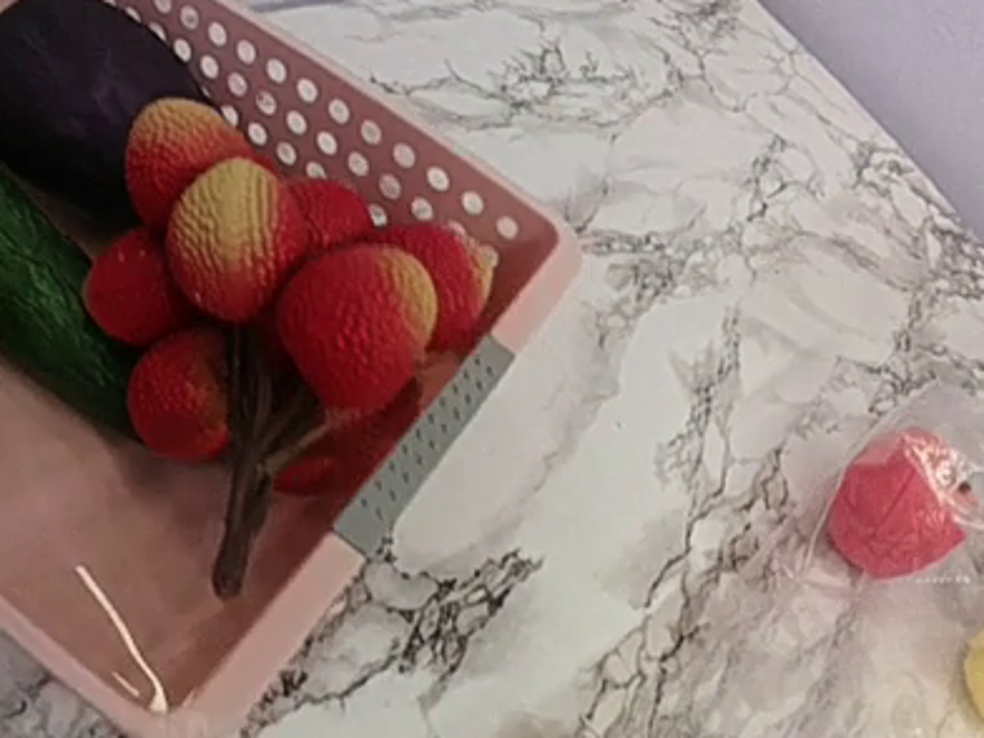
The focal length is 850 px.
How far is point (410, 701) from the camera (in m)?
0.267
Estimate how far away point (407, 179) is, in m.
0.291
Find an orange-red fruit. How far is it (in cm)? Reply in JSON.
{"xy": [357, 312], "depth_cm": 18.9}
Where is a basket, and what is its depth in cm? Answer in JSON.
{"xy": [21, 498], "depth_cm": 24.6}
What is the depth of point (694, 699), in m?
0.306
